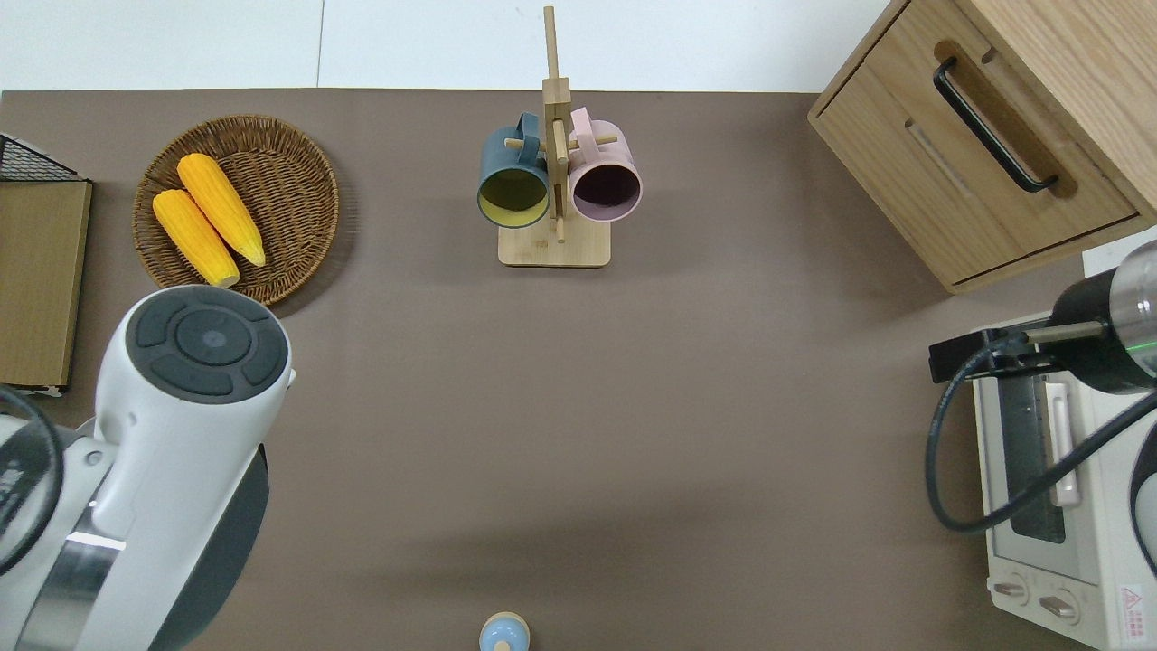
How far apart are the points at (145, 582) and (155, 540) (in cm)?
1.7
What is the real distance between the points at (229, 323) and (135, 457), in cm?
7.0
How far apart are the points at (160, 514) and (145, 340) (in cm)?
7.6
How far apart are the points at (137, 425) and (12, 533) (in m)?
0.056
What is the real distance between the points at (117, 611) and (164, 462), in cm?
6.2
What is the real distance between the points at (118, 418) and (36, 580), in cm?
7.1
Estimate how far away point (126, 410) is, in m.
0.276
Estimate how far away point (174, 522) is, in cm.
27.6
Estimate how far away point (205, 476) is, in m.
0.286
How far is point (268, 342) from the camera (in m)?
0.311
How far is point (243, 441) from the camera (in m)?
0.303
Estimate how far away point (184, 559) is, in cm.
27.8
